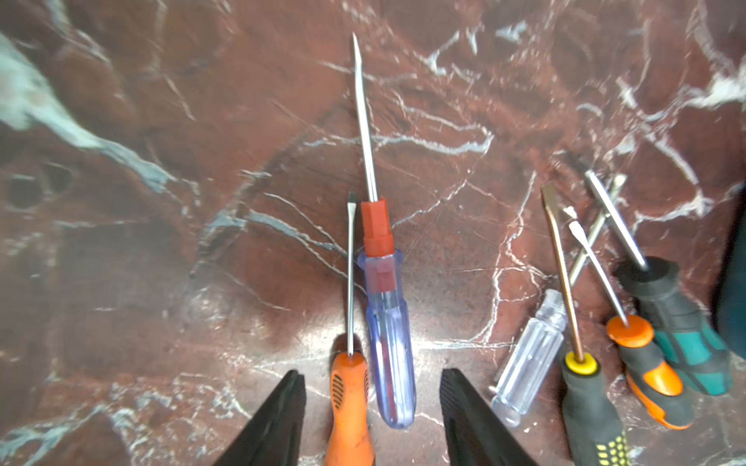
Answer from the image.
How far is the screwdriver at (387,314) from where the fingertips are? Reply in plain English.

About 3.2 centimeters from the screwdriver at (387,314).

